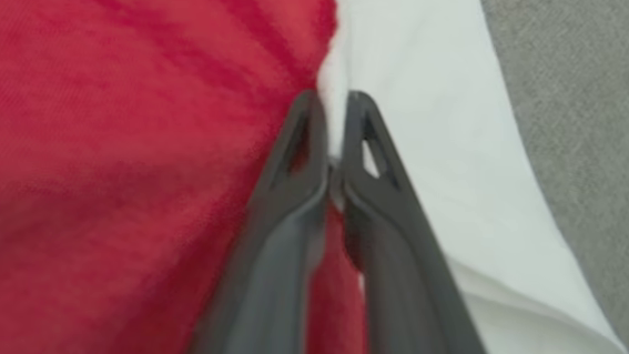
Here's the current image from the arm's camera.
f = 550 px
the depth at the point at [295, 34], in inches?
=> 4.6 inches
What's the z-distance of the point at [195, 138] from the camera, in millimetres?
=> 102 millimetres
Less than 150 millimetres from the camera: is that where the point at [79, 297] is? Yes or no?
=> Yes
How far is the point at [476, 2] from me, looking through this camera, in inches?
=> 5.7 inches
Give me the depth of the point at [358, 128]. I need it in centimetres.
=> 9.6 centimetres
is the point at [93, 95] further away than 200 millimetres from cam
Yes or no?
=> No
